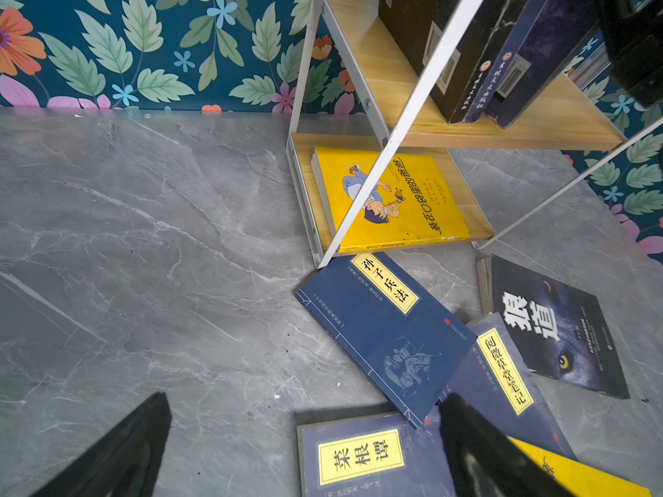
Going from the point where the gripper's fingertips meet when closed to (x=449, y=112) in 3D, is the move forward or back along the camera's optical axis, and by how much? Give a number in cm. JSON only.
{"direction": "forward", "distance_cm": 12.5}

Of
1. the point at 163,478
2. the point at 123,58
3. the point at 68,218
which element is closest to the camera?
the point at 163,478

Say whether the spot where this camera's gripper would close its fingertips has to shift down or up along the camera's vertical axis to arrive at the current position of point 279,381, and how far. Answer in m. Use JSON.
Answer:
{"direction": "down", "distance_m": 0.082}

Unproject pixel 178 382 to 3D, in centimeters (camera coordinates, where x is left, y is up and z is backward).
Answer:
(15.1, -12.3, -26.1)

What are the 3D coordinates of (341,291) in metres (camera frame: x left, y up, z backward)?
(-0.010, -0.051, -0.352)

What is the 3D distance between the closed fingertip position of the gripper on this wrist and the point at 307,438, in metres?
0.205

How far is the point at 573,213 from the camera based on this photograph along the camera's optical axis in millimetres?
643

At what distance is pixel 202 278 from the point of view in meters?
0.314

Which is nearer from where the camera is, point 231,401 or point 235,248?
point 231,401

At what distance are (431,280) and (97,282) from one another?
1.394ft

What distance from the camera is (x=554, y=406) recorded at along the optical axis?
396 mm

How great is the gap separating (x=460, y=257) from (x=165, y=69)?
1.701 feet

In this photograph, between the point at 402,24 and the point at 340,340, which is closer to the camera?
the point at 402,24

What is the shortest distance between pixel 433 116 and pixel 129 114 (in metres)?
0.426

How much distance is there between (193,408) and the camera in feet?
0.838

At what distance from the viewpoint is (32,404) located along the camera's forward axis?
21.8 cm

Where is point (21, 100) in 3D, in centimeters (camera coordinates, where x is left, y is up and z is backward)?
(42.0, 18.8, -34.4)

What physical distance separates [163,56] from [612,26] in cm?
45.7

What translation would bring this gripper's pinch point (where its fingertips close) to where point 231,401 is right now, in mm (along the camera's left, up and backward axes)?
(92, -92, -175)

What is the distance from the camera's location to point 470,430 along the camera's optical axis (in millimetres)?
80

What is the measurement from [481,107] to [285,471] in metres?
0.340

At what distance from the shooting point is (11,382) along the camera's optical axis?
0.219 metres

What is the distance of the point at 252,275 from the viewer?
337 mm

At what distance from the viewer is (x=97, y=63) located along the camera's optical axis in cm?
34.5

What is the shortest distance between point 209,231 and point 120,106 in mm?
244

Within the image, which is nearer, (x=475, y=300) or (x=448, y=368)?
(x=448, y=368)

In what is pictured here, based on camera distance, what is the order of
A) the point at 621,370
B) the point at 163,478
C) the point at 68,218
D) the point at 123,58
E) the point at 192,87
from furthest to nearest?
1. the point at 621,370
2. the point at 192,87
3. the point at 123,58
4. the point at 68,218
5. the point at 163,478
